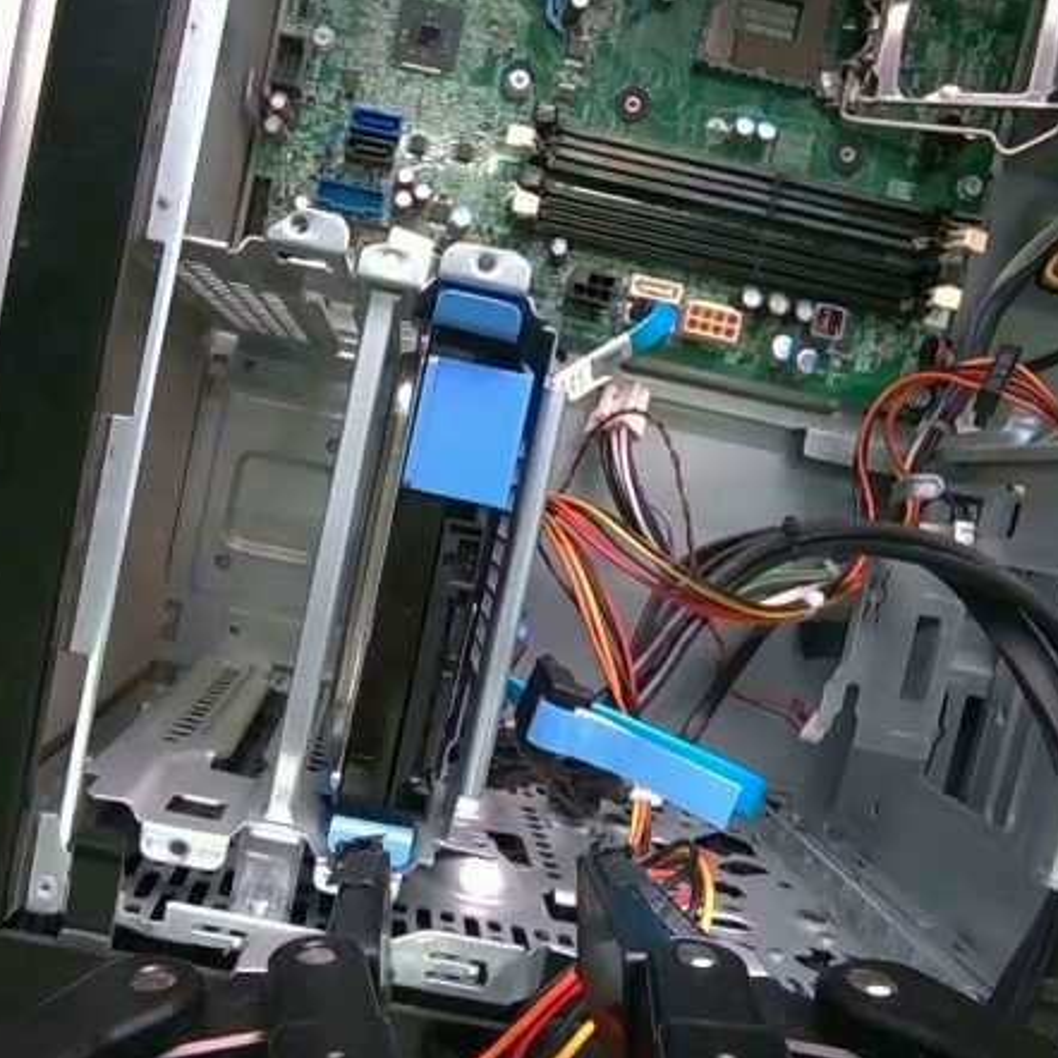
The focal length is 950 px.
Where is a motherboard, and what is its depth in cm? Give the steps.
Pixel: (616, 118)
Opposite edges: (269, 84), (982, 202)
Size in pixels = √((982 − 269)² + (202 − 84)²) = 723 px
Physical size ≈ 24.6 cm
Distance = focal length × physical size ÷ size in pixels = 950 × 24.6 ÷ 723 = 32.3 cm
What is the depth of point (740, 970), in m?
0.103
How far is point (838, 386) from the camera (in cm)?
32.9
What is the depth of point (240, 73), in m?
0.282
